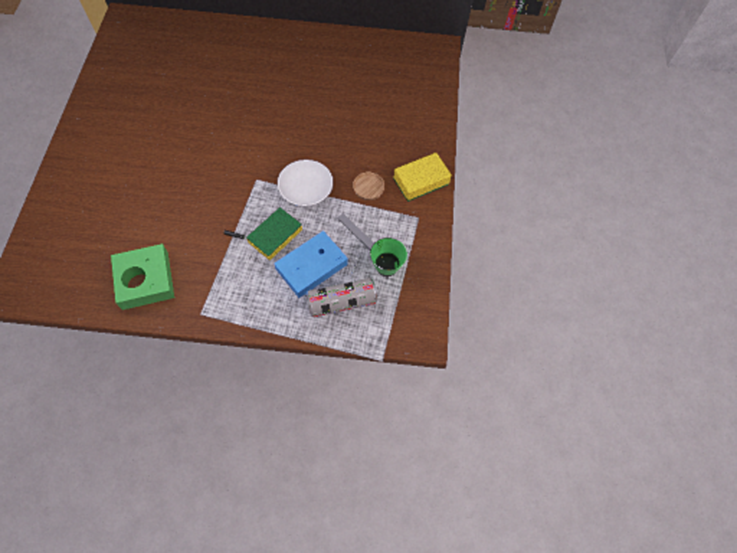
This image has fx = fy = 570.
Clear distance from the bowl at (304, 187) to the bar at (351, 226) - 47mm
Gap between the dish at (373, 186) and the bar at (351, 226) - 55mm
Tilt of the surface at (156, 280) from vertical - 88°
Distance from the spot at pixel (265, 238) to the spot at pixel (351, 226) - 183mm
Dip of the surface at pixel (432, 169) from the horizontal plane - 0°
